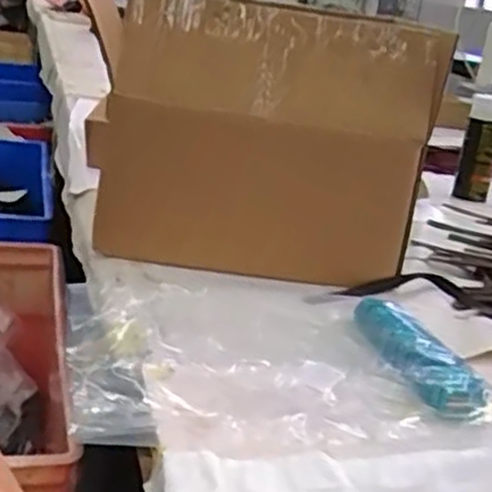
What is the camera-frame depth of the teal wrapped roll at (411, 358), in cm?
74.0
